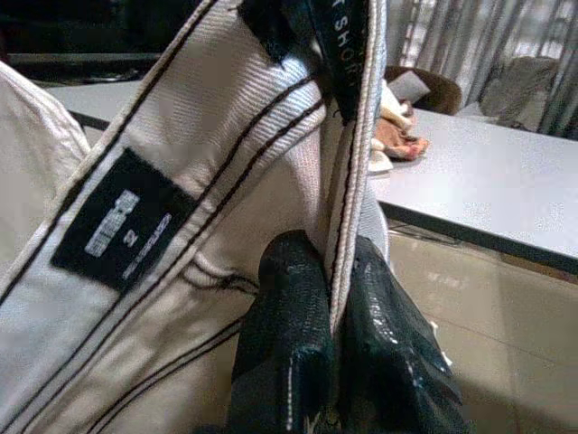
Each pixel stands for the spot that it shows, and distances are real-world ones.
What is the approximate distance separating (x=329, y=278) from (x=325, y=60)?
0.148 ft

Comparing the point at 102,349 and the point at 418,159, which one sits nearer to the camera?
the point at 102,349

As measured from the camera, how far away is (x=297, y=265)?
0.233 ft

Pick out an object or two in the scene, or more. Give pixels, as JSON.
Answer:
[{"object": "waistband", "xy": [349, 172]}]

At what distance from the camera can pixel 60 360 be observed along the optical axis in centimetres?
11.5

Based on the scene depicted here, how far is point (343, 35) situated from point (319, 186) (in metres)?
0.03

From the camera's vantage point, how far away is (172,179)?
0.337 feet

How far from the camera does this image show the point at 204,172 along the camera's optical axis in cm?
10.0

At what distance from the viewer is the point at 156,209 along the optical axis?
10.6 cm

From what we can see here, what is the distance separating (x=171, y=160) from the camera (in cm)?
10.0

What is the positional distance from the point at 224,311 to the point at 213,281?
0.01 meters

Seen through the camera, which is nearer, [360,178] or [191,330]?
[360,178]

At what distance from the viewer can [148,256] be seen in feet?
0.36

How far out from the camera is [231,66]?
0.08 meters

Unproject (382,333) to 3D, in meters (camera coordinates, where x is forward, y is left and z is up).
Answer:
(0.059, -0.015, -0.018)

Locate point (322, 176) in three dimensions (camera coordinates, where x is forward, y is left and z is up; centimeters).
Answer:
(8.2, -0.7, 1.0)

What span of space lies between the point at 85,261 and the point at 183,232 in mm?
29

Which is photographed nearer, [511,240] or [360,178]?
[360,178]
